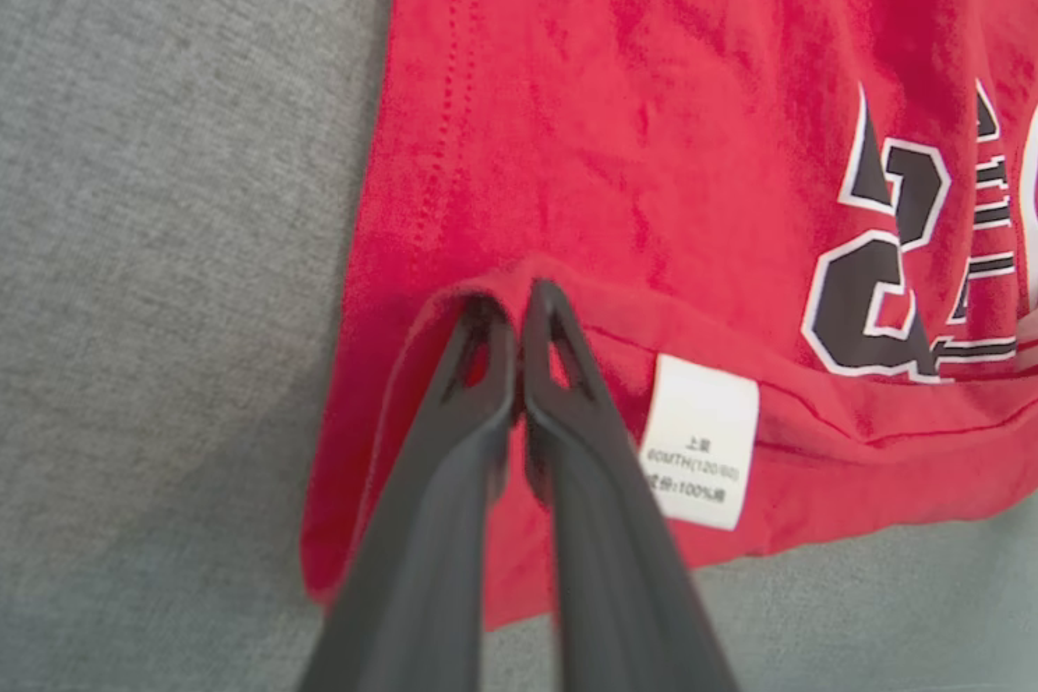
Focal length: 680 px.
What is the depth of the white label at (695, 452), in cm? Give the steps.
True size ≈ 3.2 cm
Opposite edges: (683, 521), (712, 368)
Size in pixels = √((712 - 683)² + (521 - 368)²) = 156 px
Depth = focal length · true size / size in pixels = 680 · 3.2 / 156 = 13.9 cm
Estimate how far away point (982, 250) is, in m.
0.248
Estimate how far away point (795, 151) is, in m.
0.186
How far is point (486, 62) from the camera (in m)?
0.128
